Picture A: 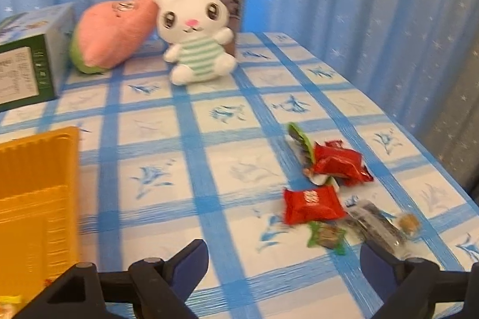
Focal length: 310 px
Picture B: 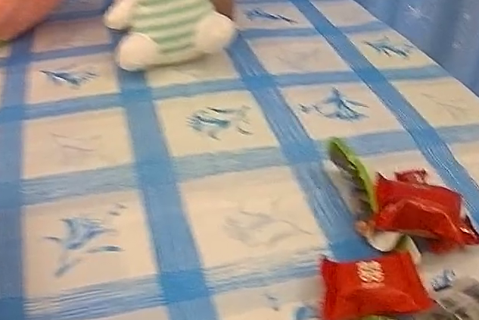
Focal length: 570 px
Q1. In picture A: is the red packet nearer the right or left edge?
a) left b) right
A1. b)

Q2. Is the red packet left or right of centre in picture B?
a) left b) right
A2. b)

